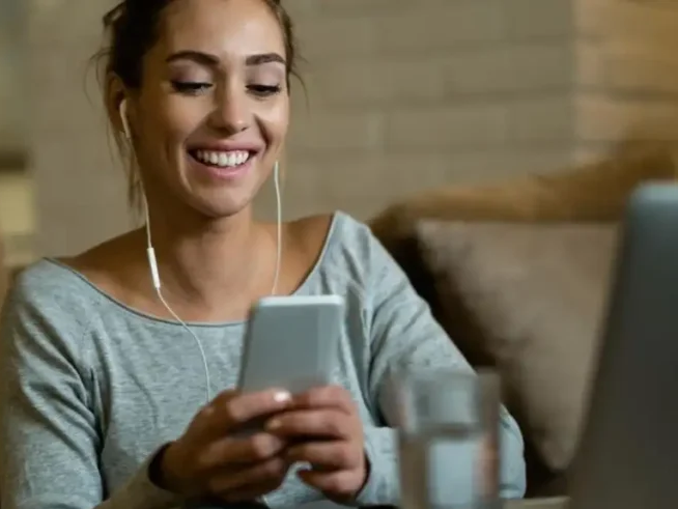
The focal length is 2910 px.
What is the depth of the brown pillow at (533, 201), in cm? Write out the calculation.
Opposite edges: (378, 236), (677, 168)
Real span ≈ 32.4 cm
Apparent span = √((677 - 378)² + (236 - 168)²) = 307 px
Distance from the camera = focal length · real span / apparent span = 2910 · 32.4 / 307 = 307.1 cm
